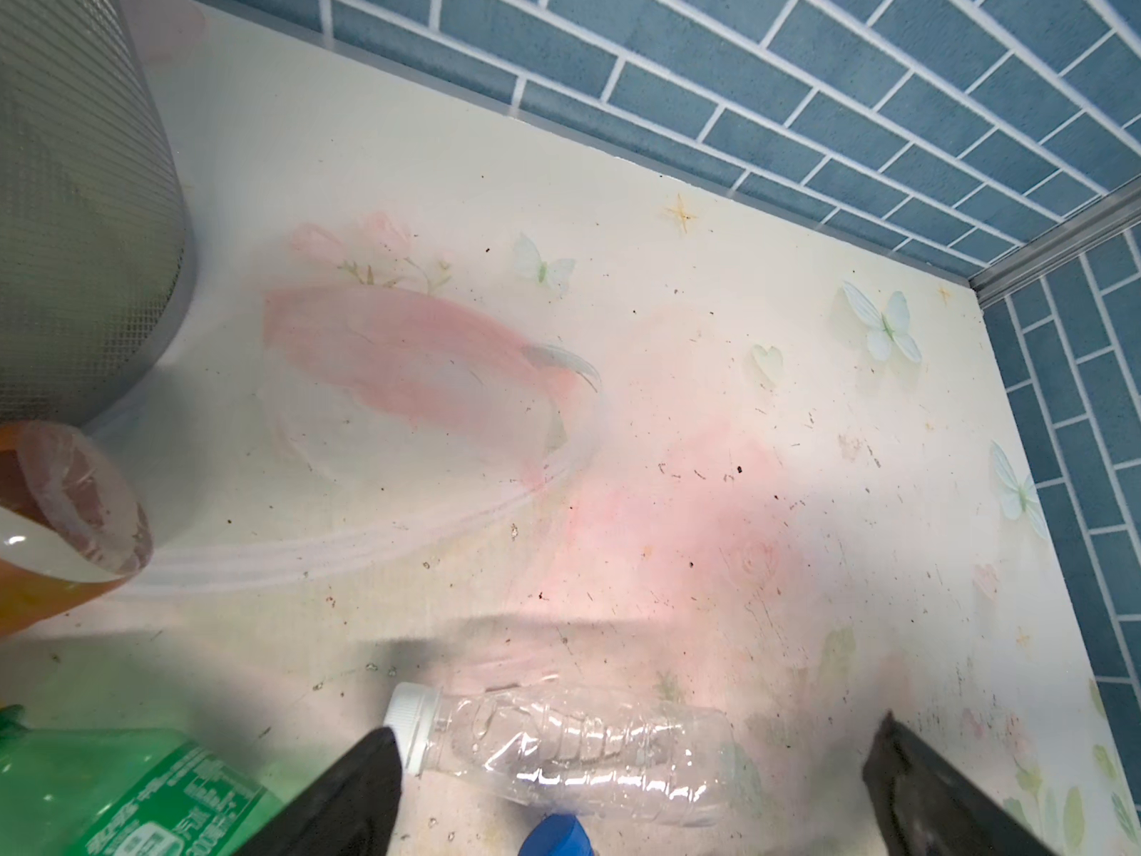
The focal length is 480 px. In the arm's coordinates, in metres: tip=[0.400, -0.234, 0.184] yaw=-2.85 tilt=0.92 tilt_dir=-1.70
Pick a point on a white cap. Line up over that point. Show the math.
White cap: pixel (411, 711)
Going straight down, the gripper lands at: (462, 692)
Error right in the image ~ -0.026 m
Error up in the image ~ -0.005 m
Image right, in the arm's axes = (cos(yaw), sin(yaw)) = (cos(-2.85), sin(-2.85)) = (-0.958, -0.287)
Image up, in the arm's axes = (-sin(yaw), cos(yaw)) = (0.287, -0.958)
Move = error right * image right + error up * image up = -0.026 * (-0.958, -0.287) + (-0.005) * (0.287, -0.958) = (0.023, 0.012) m
New position = tip + move = (0.400, -0.234) + (0.023, 0.012) = (0.423, -0.222) m
Distance to move = sqrt(0.023**2 + 0.012**2) = 0.026 m
Lined up before moving (within 0.02 m)? 0.026 >= 0.02, so no
